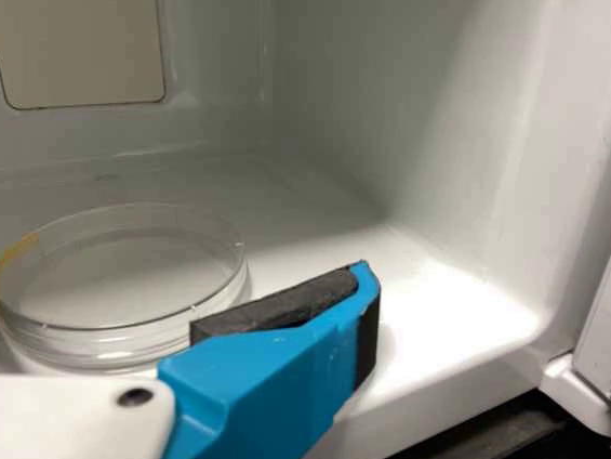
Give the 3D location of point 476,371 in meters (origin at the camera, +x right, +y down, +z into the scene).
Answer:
(0.066, 0.055, 0.192)

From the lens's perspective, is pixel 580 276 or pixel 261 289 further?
pixel 261 289

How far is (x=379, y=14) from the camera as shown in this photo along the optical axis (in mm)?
262

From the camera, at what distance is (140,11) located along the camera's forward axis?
0.327 m

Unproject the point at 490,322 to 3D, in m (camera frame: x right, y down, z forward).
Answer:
(0.077, 0.039, 0.207)

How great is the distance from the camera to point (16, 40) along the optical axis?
0.302 meters

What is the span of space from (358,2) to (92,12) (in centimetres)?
17.4

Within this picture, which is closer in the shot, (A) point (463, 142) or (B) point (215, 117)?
(A) point (463, 142)

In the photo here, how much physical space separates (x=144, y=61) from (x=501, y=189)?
26.0 centimetres

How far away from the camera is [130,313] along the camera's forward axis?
0.662 feet

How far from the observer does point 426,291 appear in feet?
0.740

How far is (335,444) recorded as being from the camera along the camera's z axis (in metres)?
0.167

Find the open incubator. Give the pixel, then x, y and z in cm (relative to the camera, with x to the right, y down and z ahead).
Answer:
(439,181), at (6.6, -2.4, 24.2)

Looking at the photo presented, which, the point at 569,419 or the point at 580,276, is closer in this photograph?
the point at 580,276

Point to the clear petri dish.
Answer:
[115, 278]

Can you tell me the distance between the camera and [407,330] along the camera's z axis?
201 mm

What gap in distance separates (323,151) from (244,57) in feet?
0.333

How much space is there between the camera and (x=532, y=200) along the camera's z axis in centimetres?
19.2

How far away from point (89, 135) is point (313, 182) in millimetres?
166
